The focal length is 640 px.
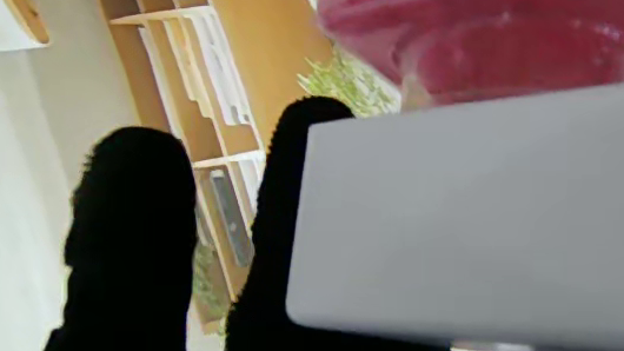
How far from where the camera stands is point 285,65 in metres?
0.605

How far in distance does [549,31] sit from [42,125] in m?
0.362

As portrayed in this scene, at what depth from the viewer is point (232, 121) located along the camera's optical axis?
52.6 centimetres

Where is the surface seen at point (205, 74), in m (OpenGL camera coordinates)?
(-0.081, 0.079, -0.523)

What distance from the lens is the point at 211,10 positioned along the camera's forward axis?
0.556 meters

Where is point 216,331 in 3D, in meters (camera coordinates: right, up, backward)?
(-0.062, -0.105, -0.445)

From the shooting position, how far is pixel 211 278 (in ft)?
1.499

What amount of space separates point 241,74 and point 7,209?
0.767 feet

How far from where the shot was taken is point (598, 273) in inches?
2.76

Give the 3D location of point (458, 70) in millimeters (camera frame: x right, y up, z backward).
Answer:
(24, 17, -104)

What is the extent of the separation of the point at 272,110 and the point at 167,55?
105 millimetres

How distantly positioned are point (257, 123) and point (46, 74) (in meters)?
0.172

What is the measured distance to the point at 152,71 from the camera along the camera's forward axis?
1.591 feet

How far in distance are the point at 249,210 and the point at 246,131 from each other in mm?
69

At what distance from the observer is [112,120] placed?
1.457 ft

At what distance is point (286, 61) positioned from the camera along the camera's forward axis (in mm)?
610

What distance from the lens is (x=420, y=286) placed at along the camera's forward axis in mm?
82
